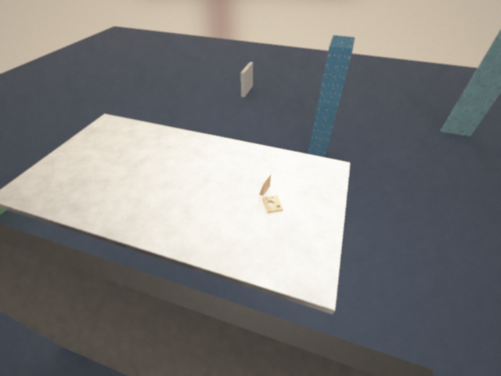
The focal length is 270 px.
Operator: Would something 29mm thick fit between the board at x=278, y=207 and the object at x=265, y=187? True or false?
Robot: false
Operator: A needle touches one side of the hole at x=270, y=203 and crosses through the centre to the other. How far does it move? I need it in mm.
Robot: 26mm
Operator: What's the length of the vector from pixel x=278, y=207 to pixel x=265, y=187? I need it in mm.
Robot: 89mm
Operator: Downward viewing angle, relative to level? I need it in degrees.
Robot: 45 degrees
